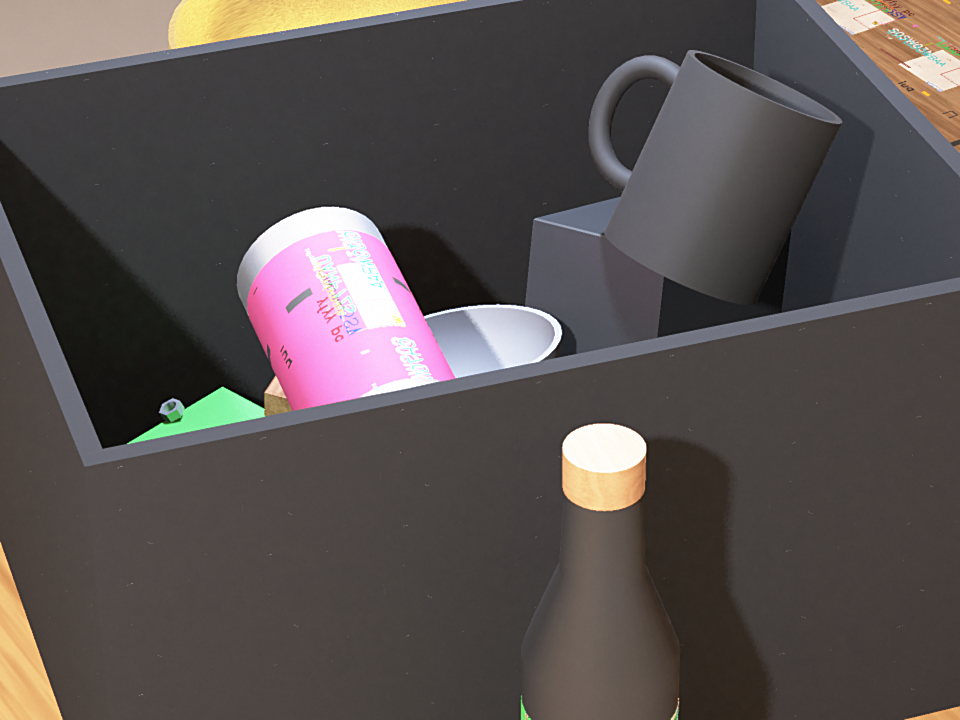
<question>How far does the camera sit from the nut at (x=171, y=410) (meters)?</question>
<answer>~1.41 m</answer>
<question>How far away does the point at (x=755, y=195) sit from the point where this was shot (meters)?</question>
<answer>~1.27 m</answer>
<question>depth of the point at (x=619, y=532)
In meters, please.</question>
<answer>~1.10 m</answer>
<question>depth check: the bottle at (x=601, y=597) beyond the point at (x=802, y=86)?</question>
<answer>No</answer>
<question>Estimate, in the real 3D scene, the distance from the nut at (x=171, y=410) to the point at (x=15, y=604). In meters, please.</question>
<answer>~0.11 m</answer>
